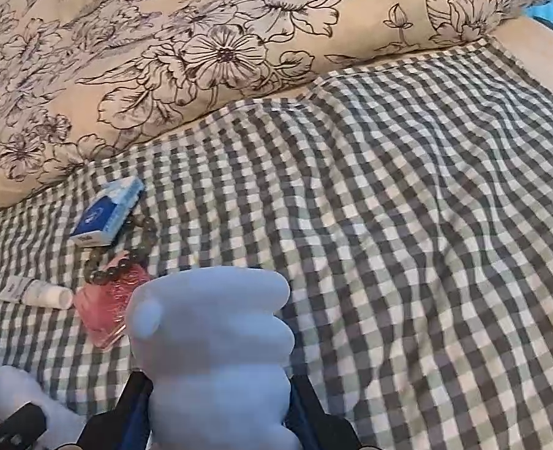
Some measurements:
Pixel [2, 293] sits 0.312 meters from the camera.
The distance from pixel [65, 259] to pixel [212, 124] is 0.203 meters.
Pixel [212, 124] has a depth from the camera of 0.385 meters.
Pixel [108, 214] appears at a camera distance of 0.310 meters.
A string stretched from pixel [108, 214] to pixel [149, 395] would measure 0.254 meters.
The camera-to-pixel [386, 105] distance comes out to 0.338 meters.
